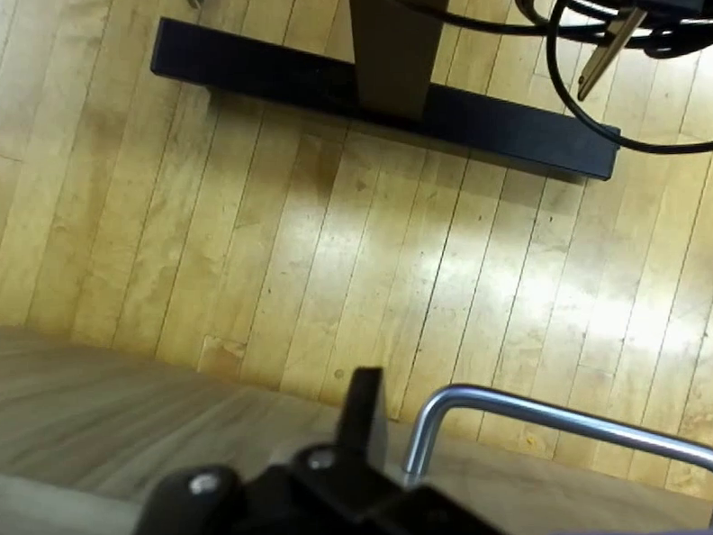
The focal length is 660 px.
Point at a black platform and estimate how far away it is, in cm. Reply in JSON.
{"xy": [527, 138], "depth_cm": 86.9}
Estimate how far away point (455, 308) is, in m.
0.940
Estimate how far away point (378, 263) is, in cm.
92.9
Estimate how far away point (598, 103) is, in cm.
95.0
